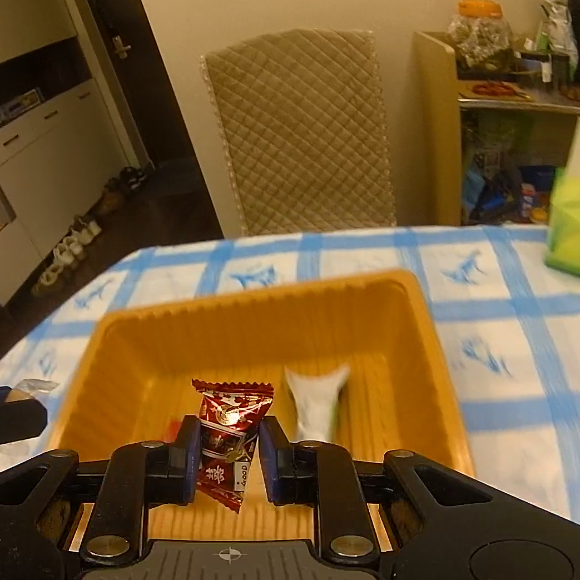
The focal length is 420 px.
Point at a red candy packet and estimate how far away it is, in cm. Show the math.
Position in the image: (231, 409)
Endpoints: (225, 505), (233, 383)
Size in the image = √((233 − 225)² + (505 − 383)²) = 122 px
True size ≈ 4.4 cm
Distance from the camera = focal length × true size ÷ size in the image = 420 × 4.4 ÷ 122 = 15.1 cm
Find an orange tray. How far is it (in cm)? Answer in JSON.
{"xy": [142, 359], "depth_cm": 38.0}
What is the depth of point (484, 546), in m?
0.05
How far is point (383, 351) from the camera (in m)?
0.33
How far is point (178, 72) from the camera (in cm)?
110.7
